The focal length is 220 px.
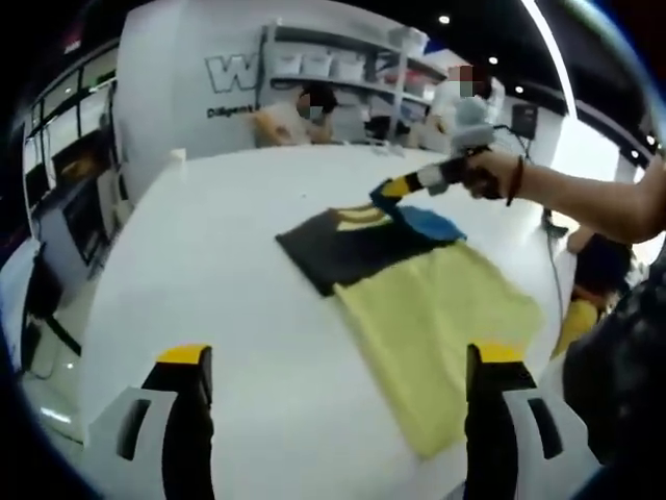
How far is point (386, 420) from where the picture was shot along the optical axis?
6.53 inches

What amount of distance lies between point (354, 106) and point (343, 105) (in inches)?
13.47

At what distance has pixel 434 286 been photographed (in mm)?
316

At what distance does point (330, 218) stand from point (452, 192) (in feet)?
1.697

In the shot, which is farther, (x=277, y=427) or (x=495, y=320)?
(x=495, y=320)

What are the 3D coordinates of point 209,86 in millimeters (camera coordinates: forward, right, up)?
(1613, -1394, 1780)

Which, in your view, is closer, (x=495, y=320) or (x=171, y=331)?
(x=171, y=331)

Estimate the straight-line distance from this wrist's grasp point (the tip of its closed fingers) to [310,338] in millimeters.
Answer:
127

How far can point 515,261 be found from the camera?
40.0 cm

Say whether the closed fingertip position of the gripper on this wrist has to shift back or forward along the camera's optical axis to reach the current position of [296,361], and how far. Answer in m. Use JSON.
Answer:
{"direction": "forward", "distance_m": 0.088}

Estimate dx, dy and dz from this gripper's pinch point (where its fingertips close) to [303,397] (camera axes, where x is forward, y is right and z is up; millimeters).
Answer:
(57, -31, -94)

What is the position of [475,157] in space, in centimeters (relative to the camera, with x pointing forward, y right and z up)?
(23.0, 18.0, 12.1)

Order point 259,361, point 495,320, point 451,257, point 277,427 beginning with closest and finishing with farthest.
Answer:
point 277,427
point 259,361
point 495,320
point 451,257

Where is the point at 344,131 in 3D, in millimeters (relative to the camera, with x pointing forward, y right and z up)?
(2060, 77, 1224)

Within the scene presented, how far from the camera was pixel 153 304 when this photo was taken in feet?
0.756

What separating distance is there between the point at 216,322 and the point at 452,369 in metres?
0.289

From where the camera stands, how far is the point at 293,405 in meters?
0.173

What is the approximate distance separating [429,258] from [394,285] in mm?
107

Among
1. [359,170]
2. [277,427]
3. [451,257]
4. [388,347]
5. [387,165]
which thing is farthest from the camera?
[387,165]

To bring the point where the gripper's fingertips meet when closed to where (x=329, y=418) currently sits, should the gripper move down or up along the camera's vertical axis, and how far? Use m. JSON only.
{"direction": "down", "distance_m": 0.109}

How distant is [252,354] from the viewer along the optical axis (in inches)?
8.28

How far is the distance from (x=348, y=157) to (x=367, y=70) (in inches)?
97.78

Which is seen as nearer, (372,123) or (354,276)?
(354,276)

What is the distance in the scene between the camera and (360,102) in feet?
7.991

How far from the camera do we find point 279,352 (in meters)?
0.218

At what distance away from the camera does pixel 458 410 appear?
0.164 meters
